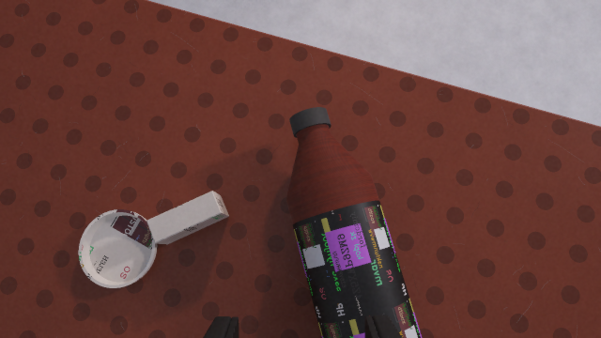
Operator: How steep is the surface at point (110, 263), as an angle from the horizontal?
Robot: 0 degrees
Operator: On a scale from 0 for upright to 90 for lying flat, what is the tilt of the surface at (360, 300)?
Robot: 85 degrees
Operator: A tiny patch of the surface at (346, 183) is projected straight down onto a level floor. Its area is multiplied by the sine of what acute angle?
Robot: 72 degrees
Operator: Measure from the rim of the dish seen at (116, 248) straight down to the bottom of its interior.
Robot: 0.9 centimetres
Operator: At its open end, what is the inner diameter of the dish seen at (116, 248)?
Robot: 5.7 centimetres
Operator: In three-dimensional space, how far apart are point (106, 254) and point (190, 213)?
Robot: 8.5 centimetres
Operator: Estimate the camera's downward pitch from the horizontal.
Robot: 78 degrees
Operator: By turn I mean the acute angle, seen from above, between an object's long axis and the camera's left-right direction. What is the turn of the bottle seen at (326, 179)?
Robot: 75 degrees
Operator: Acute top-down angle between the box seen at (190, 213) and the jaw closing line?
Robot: 24 degrees
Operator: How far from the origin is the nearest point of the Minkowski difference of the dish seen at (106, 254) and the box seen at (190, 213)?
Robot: 0.4 centimetres
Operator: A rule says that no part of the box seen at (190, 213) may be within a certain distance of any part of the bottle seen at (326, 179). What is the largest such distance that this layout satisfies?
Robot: 5.0 centimetres
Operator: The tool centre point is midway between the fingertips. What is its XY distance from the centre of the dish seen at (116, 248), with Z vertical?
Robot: 15.6 centimetres
